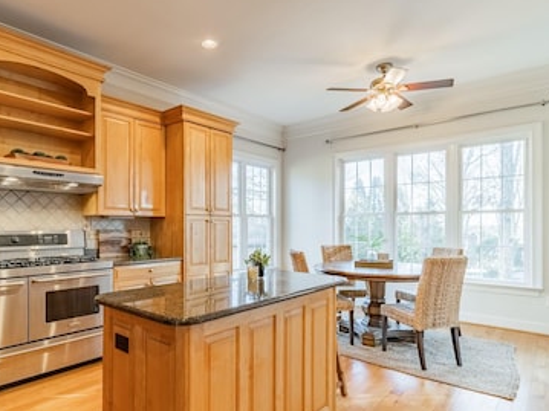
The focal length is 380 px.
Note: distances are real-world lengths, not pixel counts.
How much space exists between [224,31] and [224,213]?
2.02m

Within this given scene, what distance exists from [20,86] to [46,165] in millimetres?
831

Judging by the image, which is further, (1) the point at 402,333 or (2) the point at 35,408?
(1) the point at 402,333

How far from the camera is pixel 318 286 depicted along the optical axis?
2.19 m

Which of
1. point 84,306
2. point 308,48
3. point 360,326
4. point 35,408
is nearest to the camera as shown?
point 35,408

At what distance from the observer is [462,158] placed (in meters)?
5.21

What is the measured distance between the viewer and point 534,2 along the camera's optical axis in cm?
331

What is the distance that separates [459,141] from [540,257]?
1.63 metres

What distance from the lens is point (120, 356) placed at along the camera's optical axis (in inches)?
64.7

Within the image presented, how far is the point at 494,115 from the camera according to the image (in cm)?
498

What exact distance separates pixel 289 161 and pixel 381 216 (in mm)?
1791

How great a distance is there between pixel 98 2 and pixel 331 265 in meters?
3.27

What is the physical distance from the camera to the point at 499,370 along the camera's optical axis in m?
3.37

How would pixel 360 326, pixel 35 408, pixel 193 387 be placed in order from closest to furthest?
pixel 193 387, pixel 35 408, pixel 360 326

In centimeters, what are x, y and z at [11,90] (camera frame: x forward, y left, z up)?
(312, 231, 100)

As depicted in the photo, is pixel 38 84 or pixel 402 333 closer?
pixel 38 84

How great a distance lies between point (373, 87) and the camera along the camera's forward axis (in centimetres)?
402

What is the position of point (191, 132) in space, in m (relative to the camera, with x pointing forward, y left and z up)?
(4.21, 0.95, 0.81)

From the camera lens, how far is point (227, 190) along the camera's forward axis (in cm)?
468

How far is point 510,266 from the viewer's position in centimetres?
487

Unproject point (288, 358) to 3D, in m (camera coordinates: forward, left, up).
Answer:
(1.97, -0.06, -0.81)

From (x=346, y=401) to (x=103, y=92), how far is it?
3.73 meters

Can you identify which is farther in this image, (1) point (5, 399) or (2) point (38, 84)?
(2) point (38, 84)
